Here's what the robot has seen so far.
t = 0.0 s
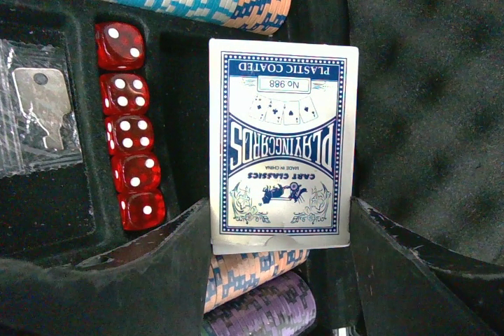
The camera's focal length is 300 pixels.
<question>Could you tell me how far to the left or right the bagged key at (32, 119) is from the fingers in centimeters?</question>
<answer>10.3 centimeters to the left</answer>
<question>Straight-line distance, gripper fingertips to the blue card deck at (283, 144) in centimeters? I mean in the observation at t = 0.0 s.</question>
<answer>3.3 centimeters</answer>
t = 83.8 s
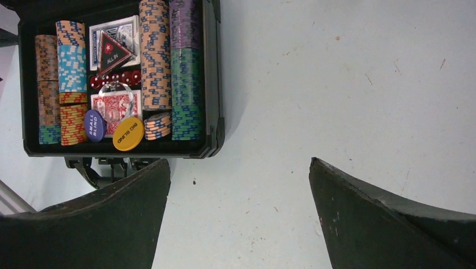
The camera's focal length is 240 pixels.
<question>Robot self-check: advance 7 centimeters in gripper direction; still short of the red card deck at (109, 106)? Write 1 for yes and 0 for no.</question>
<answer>1</answer>
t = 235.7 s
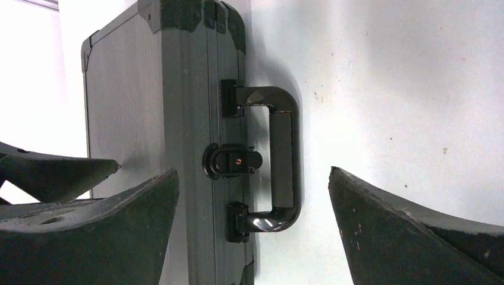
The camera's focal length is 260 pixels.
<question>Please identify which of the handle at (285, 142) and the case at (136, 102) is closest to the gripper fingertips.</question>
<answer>The handle</answer>
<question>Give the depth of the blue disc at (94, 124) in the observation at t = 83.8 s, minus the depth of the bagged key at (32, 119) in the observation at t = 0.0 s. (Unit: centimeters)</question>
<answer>21.5 centimeters</answer>
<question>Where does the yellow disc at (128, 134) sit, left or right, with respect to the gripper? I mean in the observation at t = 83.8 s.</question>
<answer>Left</answer>
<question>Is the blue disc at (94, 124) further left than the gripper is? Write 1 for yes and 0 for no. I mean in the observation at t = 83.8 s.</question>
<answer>1</answer>
